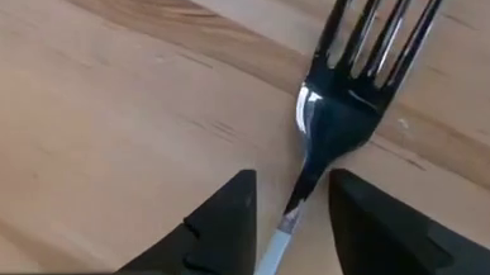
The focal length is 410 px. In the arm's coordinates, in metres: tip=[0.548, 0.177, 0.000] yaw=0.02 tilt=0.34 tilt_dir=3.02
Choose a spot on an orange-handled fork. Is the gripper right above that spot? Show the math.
Orange-handled fork: pixel (342, 115)
Going straight down, the gripper lands at: (301, 184)
Offset right in the picture: about 0.009 m
Offset up in the picture: about 0.022 m
Picture right, in the arm's axes = (cos(yaw), sin(yaw)) = (cos(0.02), sin(0.02)) = (1.000, 0.020)
Picture up, in the arm's axes = (-sin(yaw), cos(yaw)) = (-0.020, 1.000)
Move = offset right * picture right + offset up * picture up = 0.009 * (1.000, 0.020) + 0.022 * (-0.020, 1.000) = (0.009, 0.022) m
New position = tip + move = (0.548, 0.177) + (0.009, 0.022) = (0.557, 0.199) m
Length of the move = sqrt(0.009^2 + 0.022^2) = 0.024 m
Lined up (within 0.02 m)? 0.024 >= 0.02, so no
